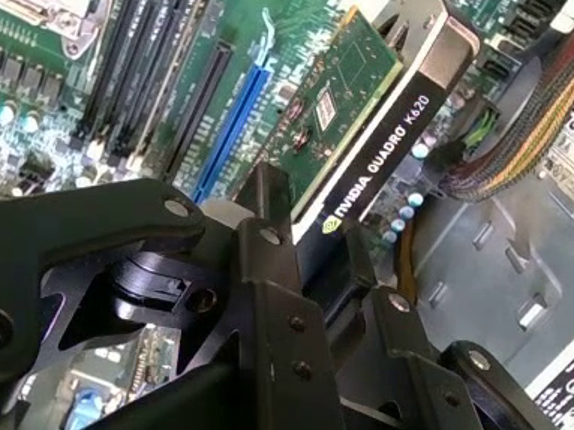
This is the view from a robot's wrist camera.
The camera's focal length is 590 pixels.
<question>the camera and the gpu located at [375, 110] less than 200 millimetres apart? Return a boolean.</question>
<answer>True</answer>
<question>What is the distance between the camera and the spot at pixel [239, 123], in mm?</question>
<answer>312</answer>
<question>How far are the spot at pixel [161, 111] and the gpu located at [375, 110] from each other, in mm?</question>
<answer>206</answer>
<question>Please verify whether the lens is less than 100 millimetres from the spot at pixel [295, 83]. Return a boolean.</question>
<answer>False</answer>
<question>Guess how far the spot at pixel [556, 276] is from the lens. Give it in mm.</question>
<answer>227</answer>
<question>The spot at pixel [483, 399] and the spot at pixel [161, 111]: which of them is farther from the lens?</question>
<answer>spot at pixel [161, 111]</answer>
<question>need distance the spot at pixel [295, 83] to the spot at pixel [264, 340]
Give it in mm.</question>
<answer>238</answer>
